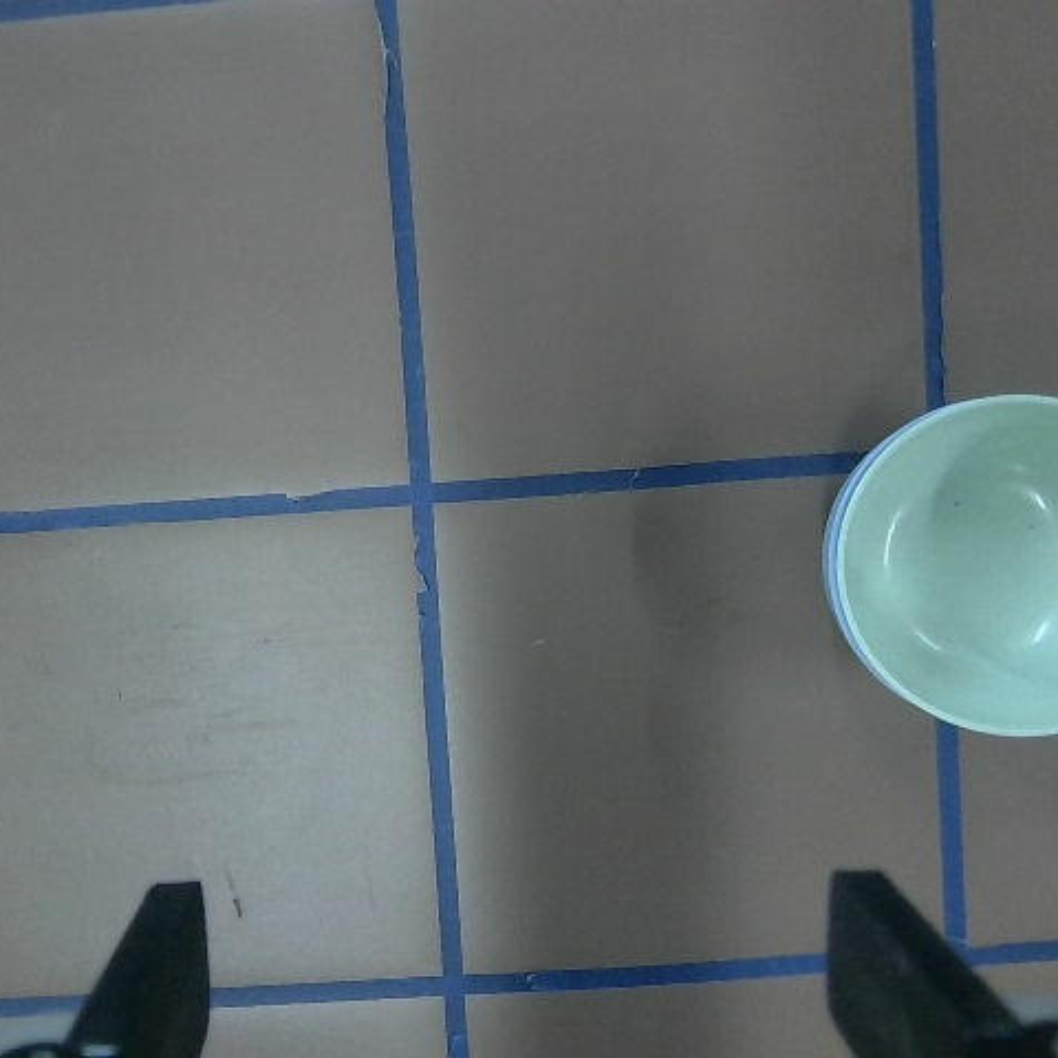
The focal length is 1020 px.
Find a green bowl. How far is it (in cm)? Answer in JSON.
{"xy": [977, 560], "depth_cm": 46.8}
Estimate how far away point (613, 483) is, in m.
0.48
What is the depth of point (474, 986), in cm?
49.4
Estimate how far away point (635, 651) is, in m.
0.48
